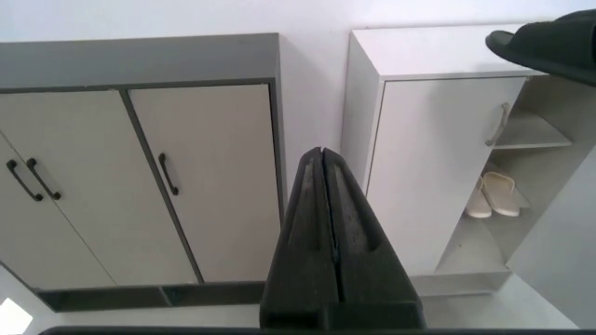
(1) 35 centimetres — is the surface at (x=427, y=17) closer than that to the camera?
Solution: no
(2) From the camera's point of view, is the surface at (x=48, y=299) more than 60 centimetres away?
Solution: yes
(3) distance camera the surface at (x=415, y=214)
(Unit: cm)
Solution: around 80.2 centimetres
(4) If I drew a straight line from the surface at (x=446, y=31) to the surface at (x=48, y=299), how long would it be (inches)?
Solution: around 57.4 inches
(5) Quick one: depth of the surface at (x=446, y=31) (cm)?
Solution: around 73.5 centimetres
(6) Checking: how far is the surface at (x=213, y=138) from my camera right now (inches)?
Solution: around 24.6 inches
